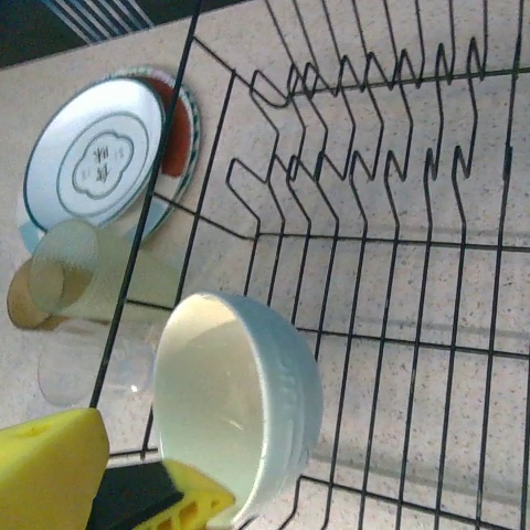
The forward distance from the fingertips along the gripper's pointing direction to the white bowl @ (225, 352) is 5.2 in.
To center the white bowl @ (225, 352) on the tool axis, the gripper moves 2.1 in to the left and 3.2 in down.
